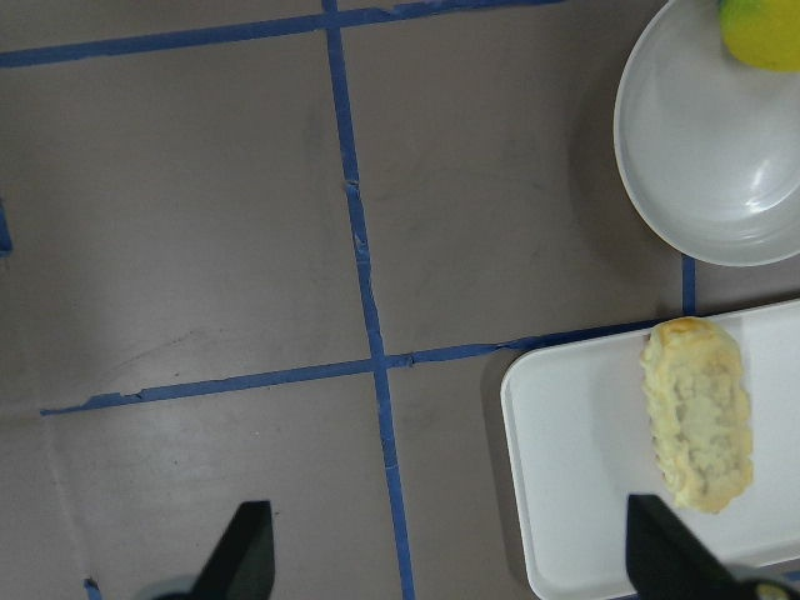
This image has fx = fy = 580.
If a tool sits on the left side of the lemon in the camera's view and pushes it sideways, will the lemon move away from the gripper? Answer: Yes.
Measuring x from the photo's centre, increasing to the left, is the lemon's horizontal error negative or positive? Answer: Negative.
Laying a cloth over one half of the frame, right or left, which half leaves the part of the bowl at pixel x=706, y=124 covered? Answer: Right.
